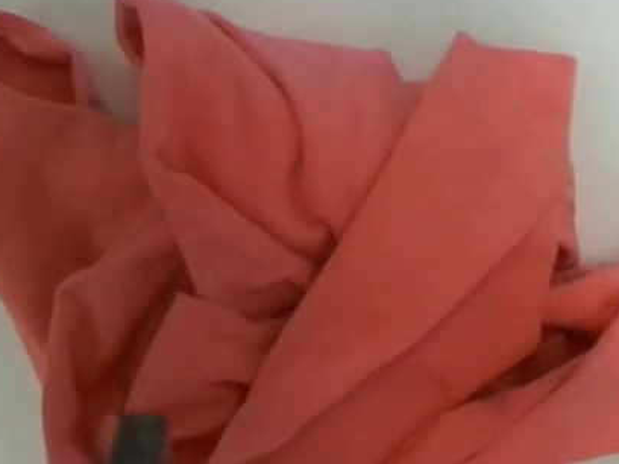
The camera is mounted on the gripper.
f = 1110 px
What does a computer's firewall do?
It monitors network traffic and blocks connections that break its security rules.
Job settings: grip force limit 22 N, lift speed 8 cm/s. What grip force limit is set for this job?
22 N
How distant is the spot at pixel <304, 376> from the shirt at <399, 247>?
Approx. 4.7 cm.
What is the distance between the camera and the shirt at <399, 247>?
Approx. 32.9 cm.
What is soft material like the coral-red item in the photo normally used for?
It is normally used for making clothes or household linens.
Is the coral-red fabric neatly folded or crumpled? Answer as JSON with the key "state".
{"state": "crumpled"}
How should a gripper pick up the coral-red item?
Pinch some fabric gently and lift slowly.
